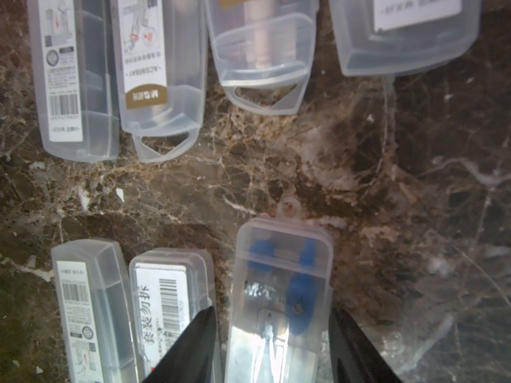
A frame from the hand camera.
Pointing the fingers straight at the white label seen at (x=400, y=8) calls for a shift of 1.6 in to the right and 4.2 in up.
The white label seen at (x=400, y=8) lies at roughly 2.8 in from the camera.
